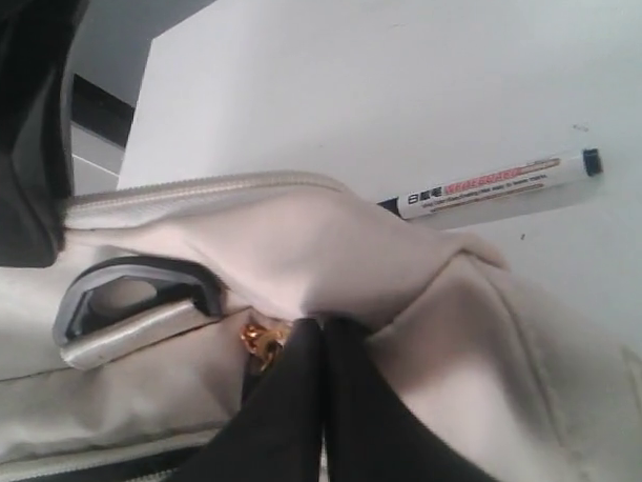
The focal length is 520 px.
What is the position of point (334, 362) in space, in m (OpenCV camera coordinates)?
(0.002, 0.022, 0.095)

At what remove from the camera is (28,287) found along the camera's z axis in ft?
0.52

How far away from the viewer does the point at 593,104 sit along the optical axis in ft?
0.90

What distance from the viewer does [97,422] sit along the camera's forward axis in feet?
0.48

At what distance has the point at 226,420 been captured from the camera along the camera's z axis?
147 millimetres

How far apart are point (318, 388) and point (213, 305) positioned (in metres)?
0.07

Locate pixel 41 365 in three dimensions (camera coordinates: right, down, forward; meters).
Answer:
(-0.087, 0.038, 0.163)

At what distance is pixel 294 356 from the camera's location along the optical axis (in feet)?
0.32

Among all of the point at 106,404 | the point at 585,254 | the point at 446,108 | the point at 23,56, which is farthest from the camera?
the point at 446,108

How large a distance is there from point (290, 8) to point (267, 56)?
0.190 ft

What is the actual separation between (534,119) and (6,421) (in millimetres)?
280

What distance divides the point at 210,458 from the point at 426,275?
65 mm

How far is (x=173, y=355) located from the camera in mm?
155

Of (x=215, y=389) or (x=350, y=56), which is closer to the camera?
(x=215, y=389)

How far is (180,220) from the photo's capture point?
0.14 meters

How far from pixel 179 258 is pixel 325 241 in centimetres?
4.5

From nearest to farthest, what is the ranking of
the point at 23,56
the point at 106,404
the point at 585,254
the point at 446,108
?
the point at 23,56
the point at 106,404
the point at 585,254
the point at 446,108

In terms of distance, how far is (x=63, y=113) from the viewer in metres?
0.13

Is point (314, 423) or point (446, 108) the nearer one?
point (314, 423)

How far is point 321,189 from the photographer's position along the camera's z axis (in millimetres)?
129

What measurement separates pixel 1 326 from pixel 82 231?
46 millimetres

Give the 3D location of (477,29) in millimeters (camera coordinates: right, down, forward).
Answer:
(106, -142, 347)

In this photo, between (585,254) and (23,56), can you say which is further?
(585,254)
